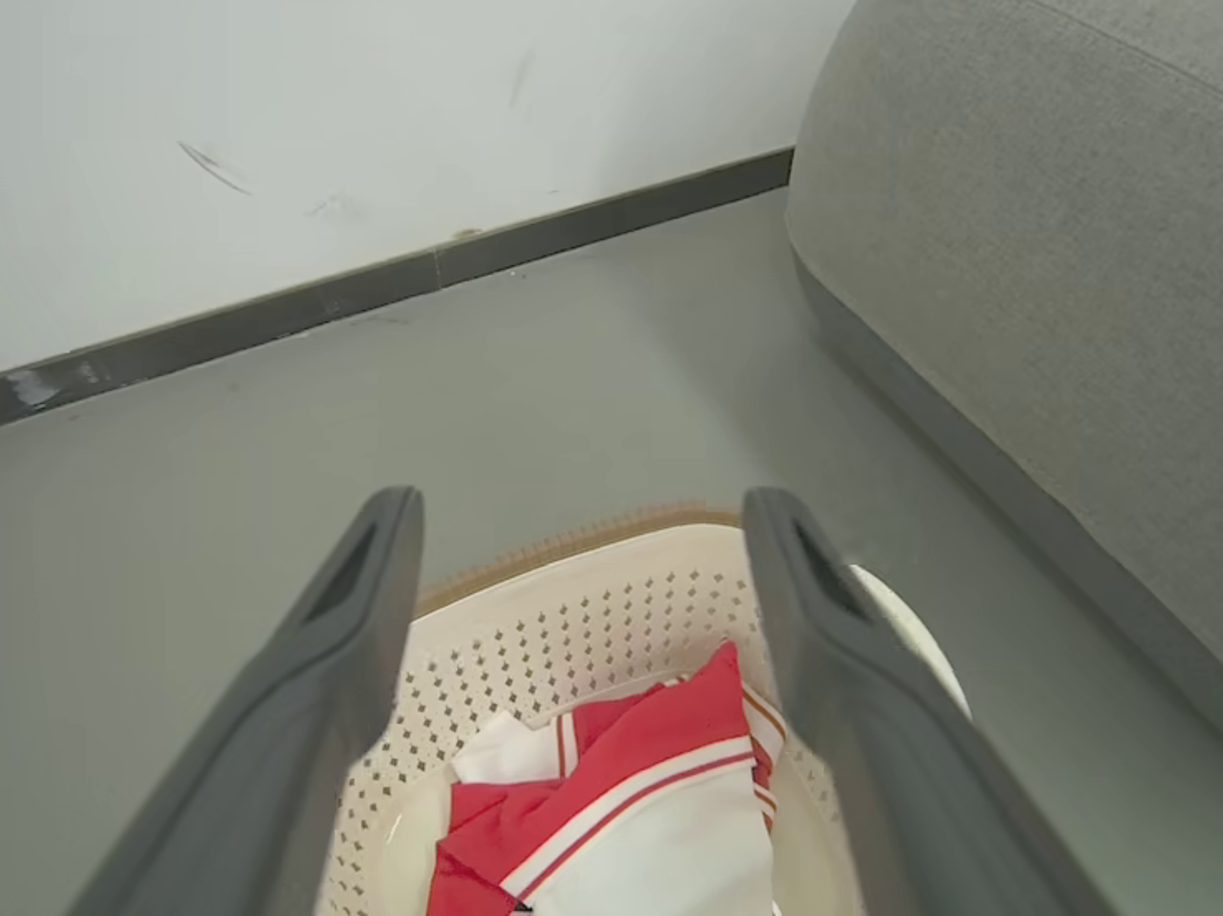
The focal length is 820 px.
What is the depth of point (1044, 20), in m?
0.42
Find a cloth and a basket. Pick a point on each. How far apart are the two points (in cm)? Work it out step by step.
Cloth: pixel (604, 901), depth ≈ 43.2 cm
Basket: pixel (604, 615), depth ≈ 45.9 cm
Gap across the image ≈ 14.7 cm
Depth gap = 45.9 - 43.2 = 2.7 cm
Distance = √(gap across the image² + depth gap²) = √(14.7² + 2.7²) = 14.9 cm
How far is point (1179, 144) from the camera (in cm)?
36.9
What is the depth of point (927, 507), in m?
0.62
